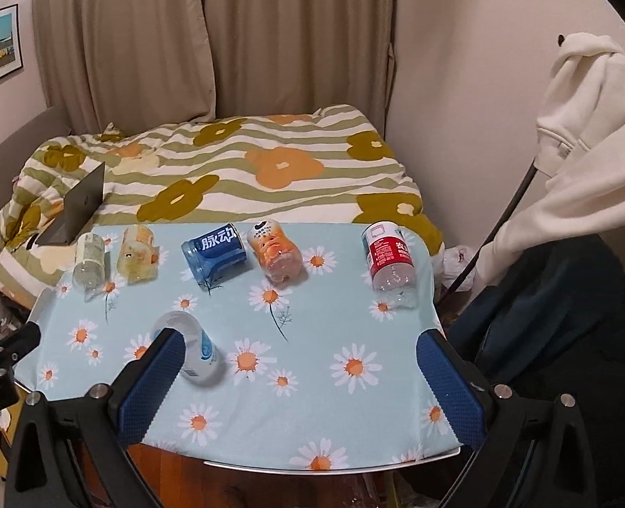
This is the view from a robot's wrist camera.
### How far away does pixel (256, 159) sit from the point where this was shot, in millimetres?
967 millimetres

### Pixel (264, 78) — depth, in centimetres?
129.1 centimetres

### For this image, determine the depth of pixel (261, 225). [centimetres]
40.6 centimetres

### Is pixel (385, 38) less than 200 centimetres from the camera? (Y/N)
Y

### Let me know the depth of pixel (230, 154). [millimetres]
963 millimetres

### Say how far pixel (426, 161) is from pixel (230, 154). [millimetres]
802 millimetres

